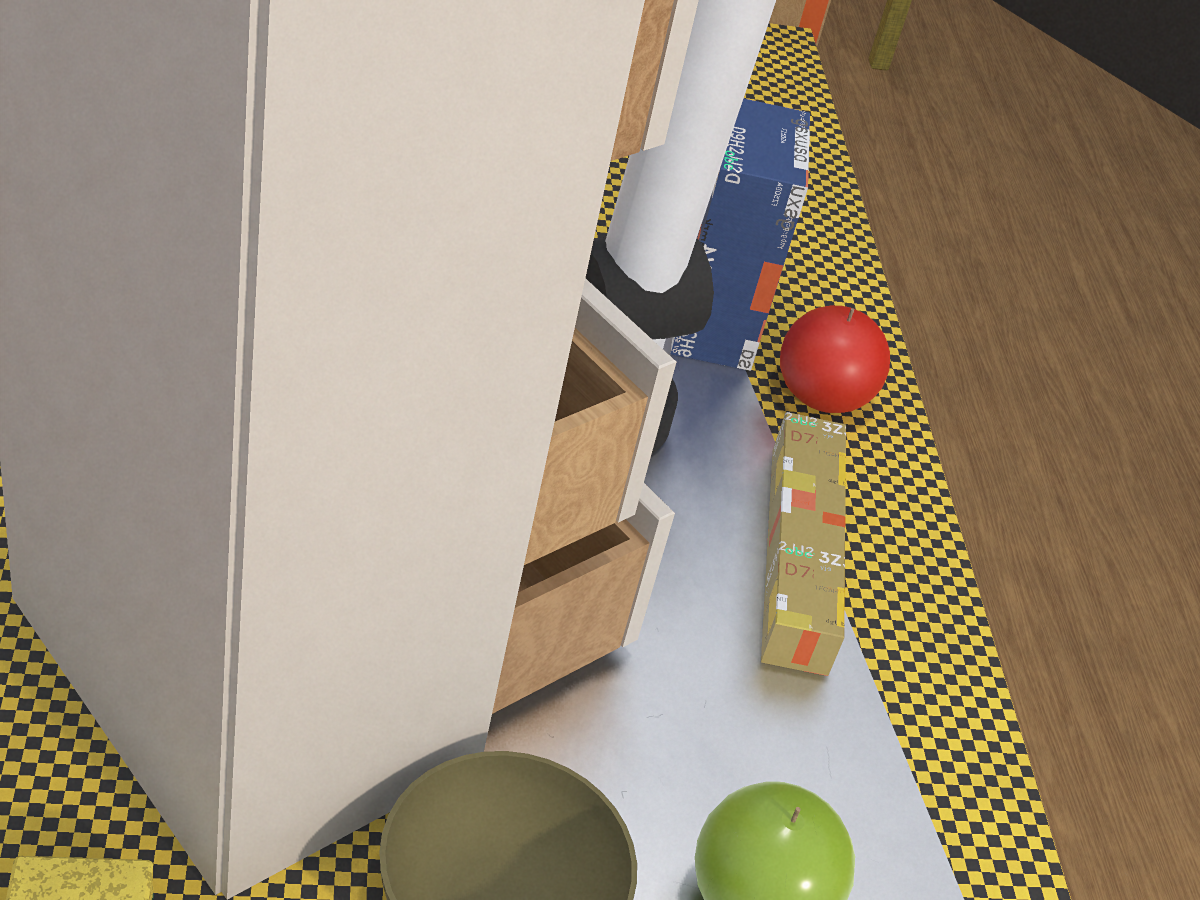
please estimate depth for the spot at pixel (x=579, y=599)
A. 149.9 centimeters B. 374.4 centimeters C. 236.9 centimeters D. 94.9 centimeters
D
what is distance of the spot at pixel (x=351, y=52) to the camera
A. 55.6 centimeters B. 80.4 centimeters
A
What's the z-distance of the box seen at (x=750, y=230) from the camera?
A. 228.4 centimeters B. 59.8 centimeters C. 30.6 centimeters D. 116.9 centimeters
D
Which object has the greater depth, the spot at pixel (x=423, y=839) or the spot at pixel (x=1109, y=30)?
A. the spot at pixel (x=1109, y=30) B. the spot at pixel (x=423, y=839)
A
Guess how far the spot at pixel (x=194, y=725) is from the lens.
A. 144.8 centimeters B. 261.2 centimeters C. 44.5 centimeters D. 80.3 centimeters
D
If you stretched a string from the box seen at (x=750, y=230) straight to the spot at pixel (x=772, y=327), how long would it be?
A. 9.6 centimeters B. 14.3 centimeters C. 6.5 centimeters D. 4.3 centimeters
B
